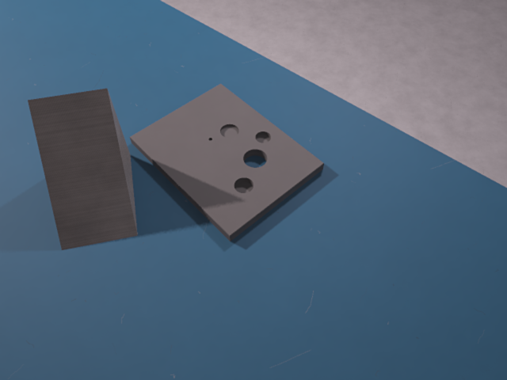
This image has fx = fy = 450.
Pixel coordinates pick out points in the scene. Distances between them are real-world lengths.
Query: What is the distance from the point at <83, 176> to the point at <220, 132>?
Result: 14.8 centimeters
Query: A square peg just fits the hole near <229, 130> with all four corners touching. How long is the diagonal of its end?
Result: 2.0 centimeters
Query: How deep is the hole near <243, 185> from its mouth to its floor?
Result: 0.7 centimeters
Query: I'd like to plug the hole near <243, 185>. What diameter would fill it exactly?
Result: 1.9 centimeters
